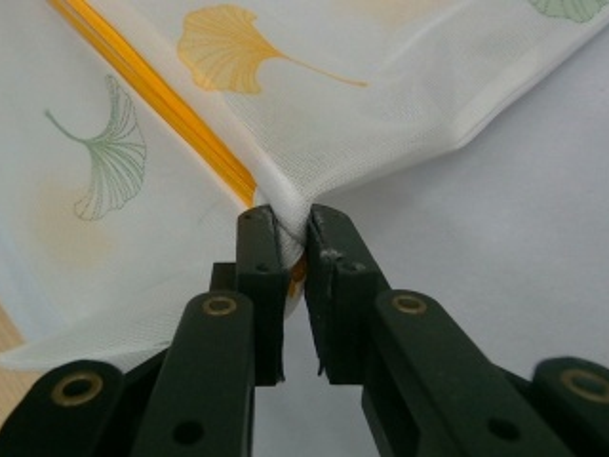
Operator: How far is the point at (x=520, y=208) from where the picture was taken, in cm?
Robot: 14.7 cm
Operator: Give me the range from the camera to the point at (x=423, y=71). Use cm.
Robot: 15.4 cm
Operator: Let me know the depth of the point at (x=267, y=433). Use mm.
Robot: 135 mm
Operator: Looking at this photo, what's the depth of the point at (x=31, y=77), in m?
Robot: 0.197 m
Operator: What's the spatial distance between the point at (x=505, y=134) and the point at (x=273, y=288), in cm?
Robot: 11.7 cm
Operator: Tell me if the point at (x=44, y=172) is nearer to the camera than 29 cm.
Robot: Yes
